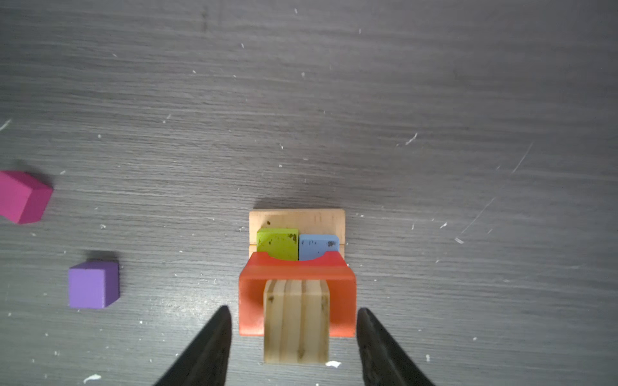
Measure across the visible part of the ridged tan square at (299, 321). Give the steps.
Physical size ≈ 2.8 cm
Edges: (264, 321), (329, 321)
Size in pixels = 329 − 264 = 65 px
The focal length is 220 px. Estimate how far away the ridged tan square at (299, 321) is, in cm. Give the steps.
Distance = focal length × physical size ÷ size in pixels = 220 × 2.8 ÷ 65 = 9.5 cm
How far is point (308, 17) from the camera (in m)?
0.17
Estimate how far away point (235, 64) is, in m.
0.18
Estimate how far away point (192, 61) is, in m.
0.18
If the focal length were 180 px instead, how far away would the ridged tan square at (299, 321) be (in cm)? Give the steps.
Distance = focal length × physical size ÷ size in pixels = 180 × 2.8 ÷ 65 = 7.8 cm
